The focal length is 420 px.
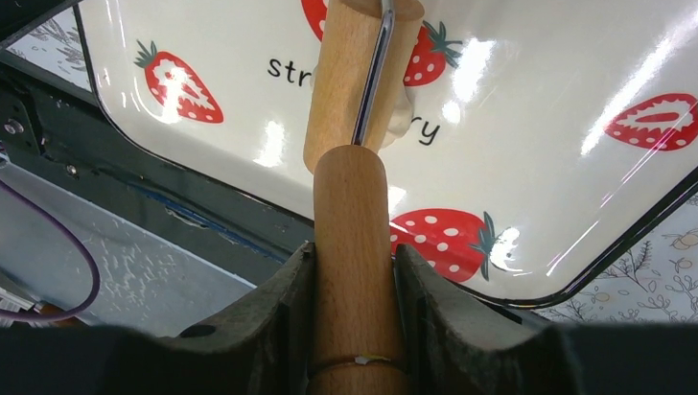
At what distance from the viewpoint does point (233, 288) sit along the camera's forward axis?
436 mm

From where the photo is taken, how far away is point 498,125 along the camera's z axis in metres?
0.22

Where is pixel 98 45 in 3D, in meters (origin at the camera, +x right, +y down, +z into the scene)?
(-0.170, -0.103, 0.284)

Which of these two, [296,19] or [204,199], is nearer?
[296,19]

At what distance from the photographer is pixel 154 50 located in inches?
10.60

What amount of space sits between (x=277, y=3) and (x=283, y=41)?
0.80 inches

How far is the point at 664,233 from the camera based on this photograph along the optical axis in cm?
23.2

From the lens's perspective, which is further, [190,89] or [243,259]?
[243,259]

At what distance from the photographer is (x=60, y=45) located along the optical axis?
299 mm

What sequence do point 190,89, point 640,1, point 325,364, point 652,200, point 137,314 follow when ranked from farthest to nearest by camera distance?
1. point 137,314
2. point 190,89
3. point 652,200
4. point 640,1
5. point 325,364

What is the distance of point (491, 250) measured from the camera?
0.926 ft

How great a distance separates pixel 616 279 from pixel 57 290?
2.366 feet

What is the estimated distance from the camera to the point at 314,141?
0.678ft

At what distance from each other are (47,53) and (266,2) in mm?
198

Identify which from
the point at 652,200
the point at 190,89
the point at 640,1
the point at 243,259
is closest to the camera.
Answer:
the point at 640,1

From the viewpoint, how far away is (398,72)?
0.18 m

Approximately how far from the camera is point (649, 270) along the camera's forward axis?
0.825ft

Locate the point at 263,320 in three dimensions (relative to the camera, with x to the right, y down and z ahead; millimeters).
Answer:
(-16, 23, 77)

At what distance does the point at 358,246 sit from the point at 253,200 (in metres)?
0.22

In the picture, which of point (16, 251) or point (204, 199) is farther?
point (16, 251)

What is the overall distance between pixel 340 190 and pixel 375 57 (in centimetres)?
5.9

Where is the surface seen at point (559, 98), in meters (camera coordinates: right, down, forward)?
(0.105, -0.049, 0.202)

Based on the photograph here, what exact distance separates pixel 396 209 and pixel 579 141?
0.12m
